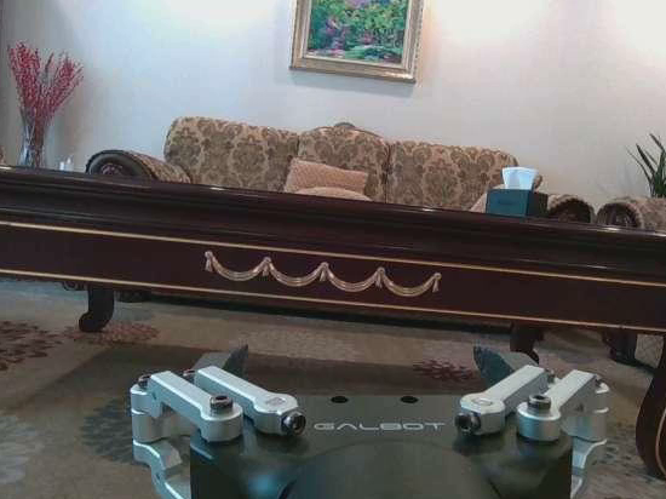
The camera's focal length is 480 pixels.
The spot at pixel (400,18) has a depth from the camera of 116.7 inches.
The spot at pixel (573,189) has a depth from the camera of 120.3 inches.
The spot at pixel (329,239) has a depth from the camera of 35.8 inches.
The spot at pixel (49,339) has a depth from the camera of 59.3 inches.
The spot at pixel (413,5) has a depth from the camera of 116.4 inches.
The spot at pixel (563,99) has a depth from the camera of 119.5 inches.
